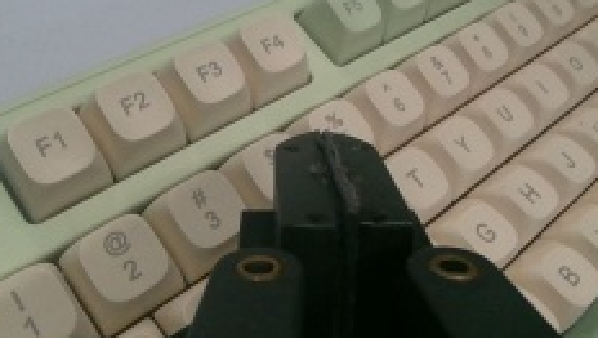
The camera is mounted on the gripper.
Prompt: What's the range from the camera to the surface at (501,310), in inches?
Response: 2.6 in

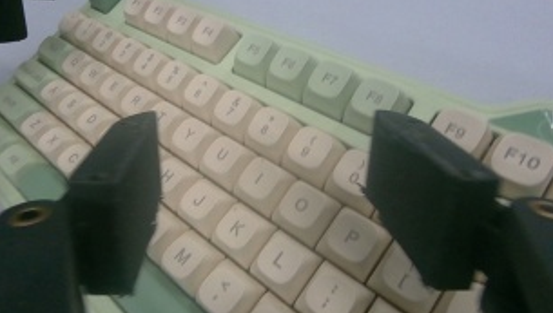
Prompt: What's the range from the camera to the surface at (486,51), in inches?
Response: 7.4 in

